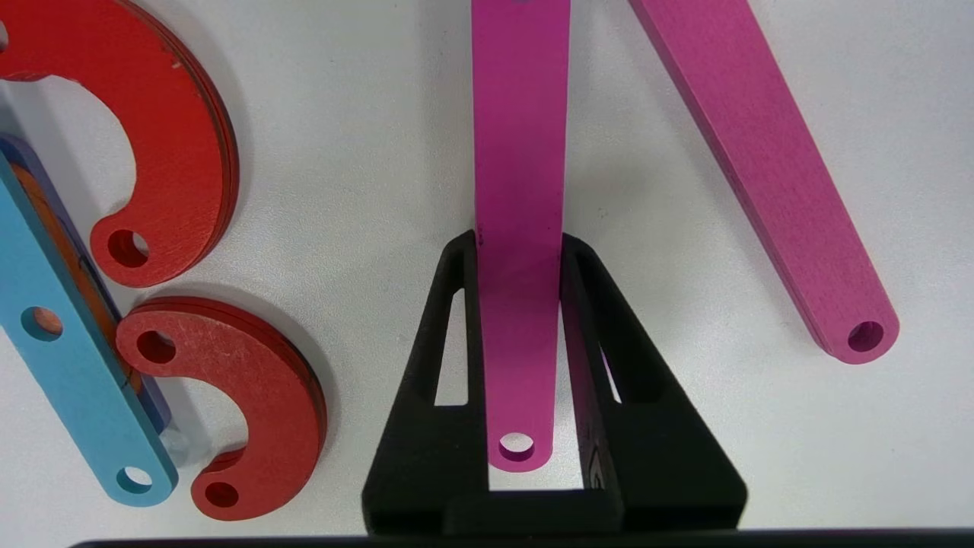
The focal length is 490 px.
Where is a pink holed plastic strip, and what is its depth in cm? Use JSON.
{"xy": [519, 27], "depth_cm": 9.4}
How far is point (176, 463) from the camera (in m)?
0.15
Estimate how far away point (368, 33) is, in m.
0.11
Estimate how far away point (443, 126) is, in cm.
11.6
